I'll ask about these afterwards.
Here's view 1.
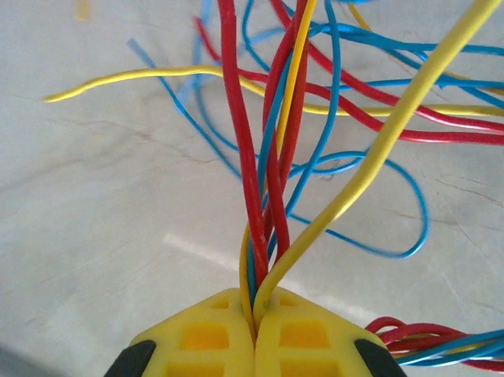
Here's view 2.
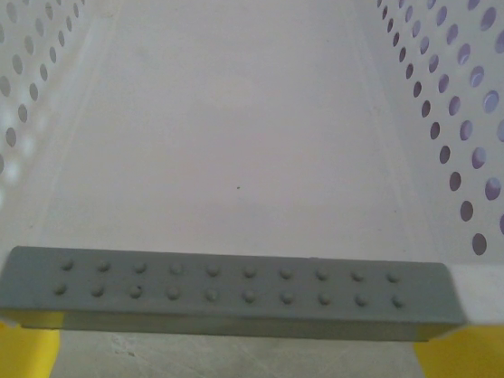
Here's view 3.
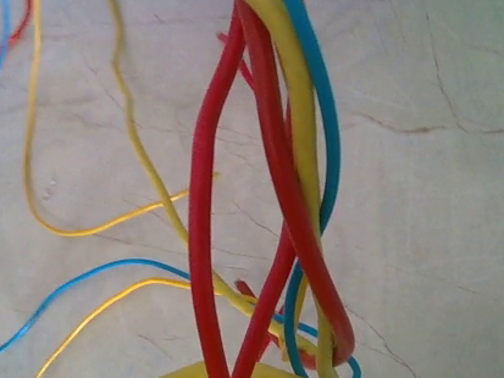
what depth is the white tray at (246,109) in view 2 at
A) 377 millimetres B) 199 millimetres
B
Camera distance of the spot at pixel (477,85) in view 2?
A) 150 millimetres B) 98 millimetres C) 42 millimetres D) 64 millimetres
A
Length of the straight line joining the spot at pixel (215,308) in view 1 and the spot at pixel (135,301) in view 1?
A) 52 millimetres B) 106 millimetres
B
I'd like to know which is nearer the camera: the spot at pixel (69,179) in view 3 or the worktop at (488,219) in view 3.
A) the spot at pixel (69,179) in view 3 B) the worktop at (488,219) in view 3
B
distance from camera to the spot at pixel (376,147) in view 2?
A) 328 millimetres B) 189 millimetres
B
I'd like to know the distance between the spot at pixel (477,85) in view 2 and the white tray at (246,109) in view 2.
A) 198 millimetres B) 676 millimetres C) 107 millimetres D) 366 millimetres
C
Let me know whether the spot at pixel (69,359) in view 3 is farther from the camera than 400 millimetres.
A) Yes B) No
B
